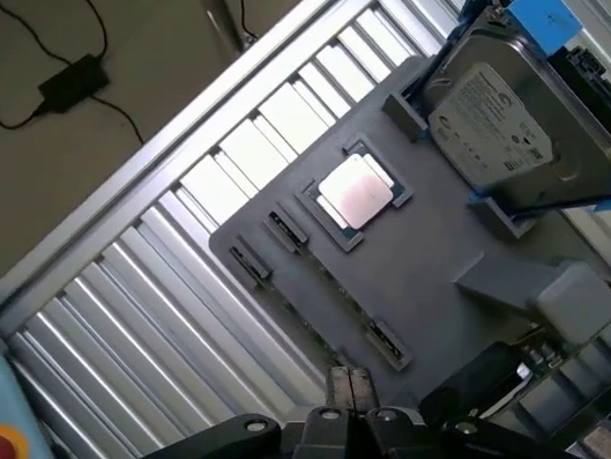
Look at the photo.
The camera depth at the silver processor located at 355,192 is 12.5 inches.
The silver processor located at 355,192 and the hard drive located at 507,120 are 4.5 inches apart.
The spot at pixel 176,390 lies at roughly 13.4 inches from the camera.
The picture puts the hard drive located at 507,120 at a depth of 9.0 inches.
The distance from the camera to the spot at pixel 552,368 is 9.8 inches.
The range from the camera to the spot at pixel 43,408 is 13.5 inches.
